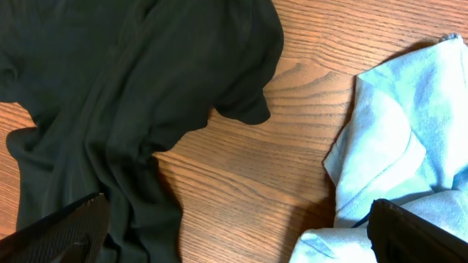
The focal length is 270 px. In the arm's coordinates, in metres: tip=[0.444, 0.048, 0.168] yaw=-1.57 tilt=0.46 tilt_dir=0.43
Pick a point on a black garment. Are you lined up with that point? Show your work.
Black garment: pixel (126, 44)
Going straight down, the gripper lands at: (275, 140)
Gap right in the picture ≈ -0.132 m
Gap up in the picture ≈ 0.089 m
Picture right, in the arm's axes = (cos(yaw), sin(yaw)) = (cos(-1.57), sin(-1.57)) = (0.001, -1.000)
Picture up, in the arm's axes = (-sin(yaw), cos(yaw)) = (1.000, 0.001)
Move = gap right × picture right + gap up × picture up = -0.132 × (0.001, -1.000) + 0.089 × (1.000, 0.001) = (0.089, 0.132) m
Goal = tip + move = (0.444, 0.048) + (0.089, 0.132) = (0.533, 0.180) m
Length of the move = √(0.089² + 0.132²) = 0.159 m
Lined up (within 0.02 m)? 0.159 ≥ 0.02, so no
